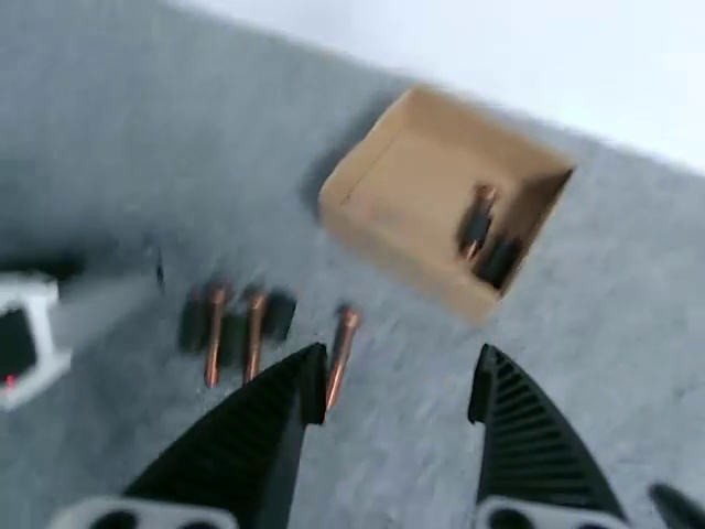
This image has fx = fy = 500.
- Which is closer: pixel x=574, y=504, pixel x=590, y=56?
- Pixel x=574, y=504
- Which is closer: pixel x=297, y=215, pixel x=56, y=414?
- Pixel x=56, y=414
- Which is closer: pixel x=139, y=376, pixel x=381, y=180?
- Pixel x=139, y=376
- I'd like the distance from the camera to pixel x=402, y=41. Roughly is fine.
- Roughly 18 inches
